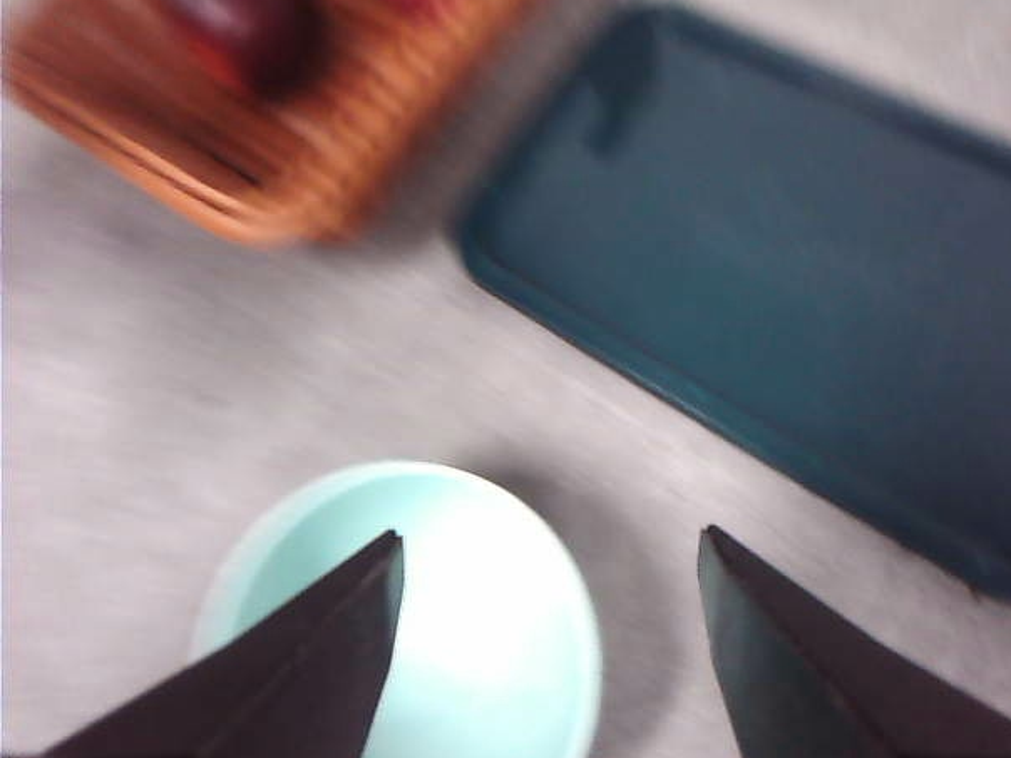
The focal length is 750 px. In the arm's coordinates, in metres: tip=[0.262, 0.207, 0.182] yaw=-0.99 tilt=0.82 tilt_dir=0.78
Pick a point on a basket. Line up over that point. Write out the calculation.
Basket: at (251, 124)
Spot straight below the gripper: (642, 643)
Offset right in the image ≈ -0.173 m
Offset up in the image ≈ 0.233 m
Image right, in the arm's axes = (cos(yaw), sin(yaw)) = (cos(-0.99), sin(-0.99)) = (0.549, -0.836)
Image up, in the arm's axes = (-sin(yaw), cos(yaw)) = (0.836, 0.549)
Move = offset right × image right + offset up × image up = -0.173 × (0.549, -0.836) + 0.233 × (0.836, 0.549) = (0.100, 0.273) m
Target = tip + move = (0.262, 0.207) + (0.100, 0.273) = (0.362, 0.480) m
Distance to move = √(0.100² + 0.273²) = 0.291 m
Already lined up (within 0.02 m)? 0.291 ≥ 0.02, so no
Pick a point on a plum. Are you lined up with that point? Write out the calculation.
Plum: at (248, 20)
Spot straight below the gripper: (642, 643)
Offset right in the image ≈ -0.146 m
Offset up in the image ≈ 0.242 m
Image right, in the arm's axes = (cos(yaw), sin(yaw)) = (cos(-0.99), sin(-0.99)) = (0.549, -0.836)
Image up, in the arm's axes = (-sin(yaw), cos(yaw)) = (0.836, 0.549)
Move = offset right × image right + offset up × image up = -0.146 × (0.549, -0.836) + 0.242 × (0.836, 0.549) = (0.122, 0.255) m
Target = tip + move = (0.262, 0.207) + (0.122, 0.255) = (0.384, 0.462) m
Distance to move = √(0.122² + 0.255²) = 0.283 m
Lined up (within 0.02 m)? 0.283 ≥ 0.02, so no
